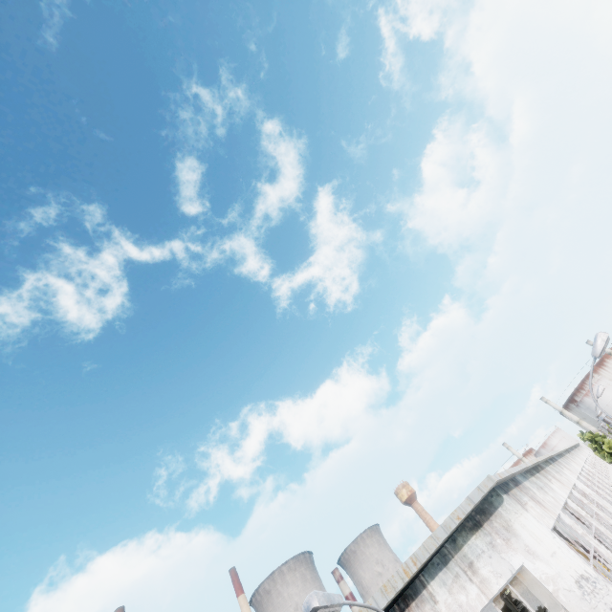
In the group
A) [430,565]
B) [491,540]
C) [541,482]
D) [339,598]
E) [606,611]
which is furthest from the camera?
[541,482]

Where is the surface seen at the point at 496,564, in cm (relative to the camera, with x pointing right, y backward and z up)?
(678, -1088, -920)

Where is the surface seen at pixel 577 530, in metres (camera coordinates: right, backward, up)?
(11.55, -13.04, -9.56)

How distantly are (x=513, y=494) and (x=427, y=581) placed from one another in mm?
4832

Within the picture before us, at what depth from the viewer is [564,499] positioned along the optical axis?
1593cm

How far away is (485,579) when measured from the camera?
36.0 feet

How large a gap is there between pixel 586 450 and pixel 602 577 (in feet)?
210

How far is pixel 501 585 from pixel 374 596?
4970 millimetres

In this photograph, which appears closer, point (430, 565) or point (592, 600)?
point (592, 600)

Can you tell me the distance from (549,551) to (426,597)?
5039 mm

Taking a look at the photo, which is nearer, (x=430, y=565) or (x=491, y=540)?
(x=491, y=540)

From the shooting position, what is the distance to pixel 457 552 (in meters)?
11.7

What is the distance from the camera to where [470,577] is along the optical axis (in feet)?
36.9

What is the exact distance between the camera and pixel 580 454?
141 feet

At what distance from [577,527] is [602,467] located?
4830 cm

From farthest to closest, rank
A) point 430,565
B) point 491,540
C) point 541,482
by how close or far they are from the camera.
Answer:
point 541,482 → point 430,565 → point 491,540

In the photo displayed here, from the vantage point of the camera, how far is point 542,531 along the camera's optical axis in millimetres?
10484

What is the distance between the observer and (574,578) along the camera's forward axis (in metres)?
9.60

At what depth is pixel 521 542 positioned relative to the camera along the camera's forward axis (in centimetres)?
1062

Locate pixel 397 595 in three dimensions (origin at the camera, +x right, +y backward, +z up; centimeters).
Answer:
(382, -1280, -1210)

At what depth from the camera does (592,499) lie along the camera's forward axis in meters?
21.2

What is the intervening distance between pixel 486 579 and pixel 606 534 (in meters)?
9.47
